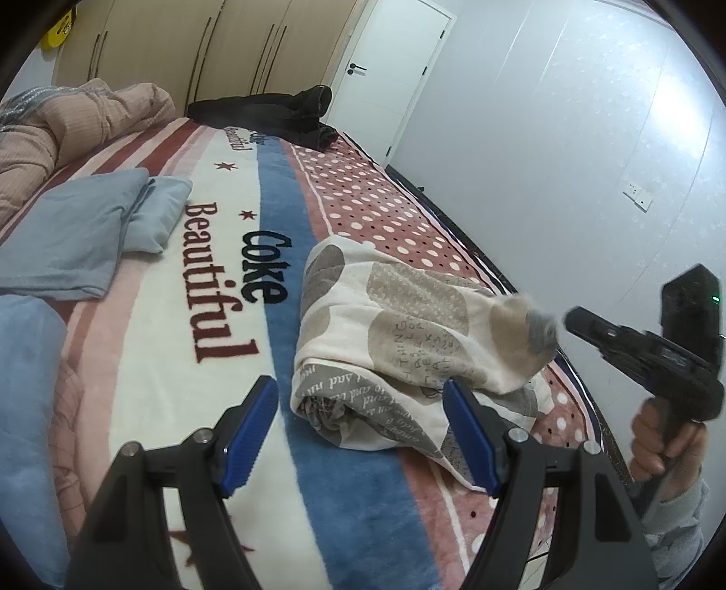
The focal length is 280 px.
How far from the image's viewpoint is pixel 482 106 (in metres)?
1.574

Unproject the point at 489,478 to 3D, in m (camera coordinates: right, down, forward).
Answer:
(0.037, 0.050, 0.063)

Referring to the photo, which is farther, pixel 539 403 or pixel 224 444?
pixel 539 403

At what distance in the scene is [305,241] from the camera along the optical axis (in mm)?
365

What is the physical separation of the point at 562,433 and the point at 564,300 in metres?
1.407

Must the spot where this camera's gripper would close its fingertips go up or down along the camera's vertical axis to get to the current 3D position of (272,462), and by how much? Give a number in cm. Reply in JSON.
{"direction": "down", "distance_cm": 7.3}

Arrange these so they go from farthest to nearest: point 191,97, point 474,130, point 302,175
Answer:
1. point 474,130
2. point 191,97
3. point 302,175

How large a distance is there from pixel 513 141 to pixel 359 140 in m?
1.538

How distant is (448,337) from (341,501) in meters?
0.151

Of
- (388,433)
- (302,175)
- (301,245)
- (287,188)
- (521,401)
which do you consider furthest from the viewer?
(302,175)

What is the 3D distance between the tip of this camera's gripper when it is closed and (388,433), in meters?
0.079

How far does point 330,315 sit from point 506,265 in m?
1.781

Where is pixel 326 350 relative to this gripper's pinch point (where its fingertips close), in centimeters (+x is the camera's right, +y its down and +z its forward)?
(-2.2, -0.7, 4.1)

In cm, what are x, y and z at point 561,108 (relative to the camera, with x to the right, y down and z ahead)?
(123.4, -121.6, 104.2)

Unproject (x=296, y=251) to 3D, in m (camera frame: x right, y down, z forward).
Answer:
(-0.082, -0.069, 0.343)

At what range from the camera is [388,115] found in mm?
2278

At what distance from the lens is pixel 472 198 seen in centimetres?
183.9

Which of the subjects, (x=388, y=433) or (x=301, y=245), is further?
(x=301, y=245)

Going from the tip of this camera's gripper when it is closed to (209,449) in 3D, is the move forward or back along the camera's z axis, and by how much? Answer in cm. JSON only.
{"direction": "back", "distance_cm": 6.4}

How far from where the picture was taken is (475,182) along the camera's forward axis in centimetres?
178.7

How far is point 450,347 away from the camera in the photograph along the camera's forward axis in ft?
0.703

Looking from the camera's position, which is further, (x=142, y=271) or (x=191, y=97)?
(x=191, y=97)

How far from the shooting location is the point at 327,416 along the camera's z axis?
173 millimetres

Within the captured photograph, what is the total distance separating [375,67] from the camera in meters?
1.832

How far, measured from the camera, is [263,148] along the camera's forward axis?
624 mm

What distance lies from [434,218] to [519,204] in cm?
129.8

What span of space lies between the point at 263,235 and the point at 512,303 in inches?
12.34
